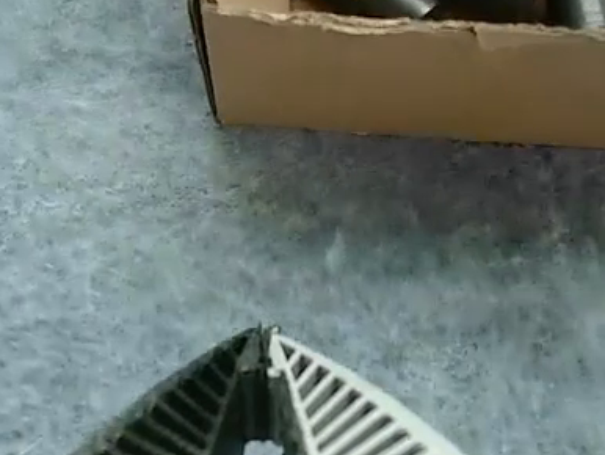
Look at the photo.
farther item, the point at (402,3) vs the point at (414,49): the point at (402,3)
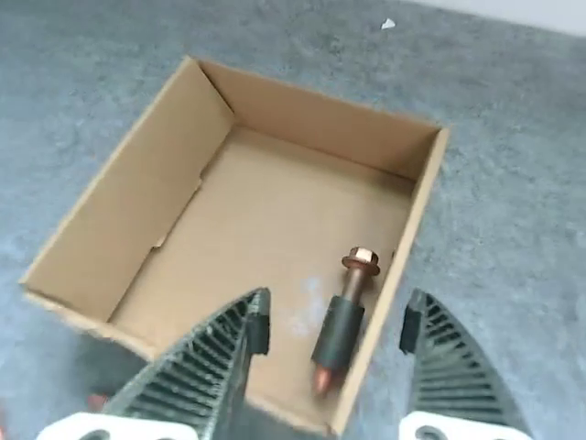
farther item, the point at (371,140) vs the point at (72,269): the point at (371,140)
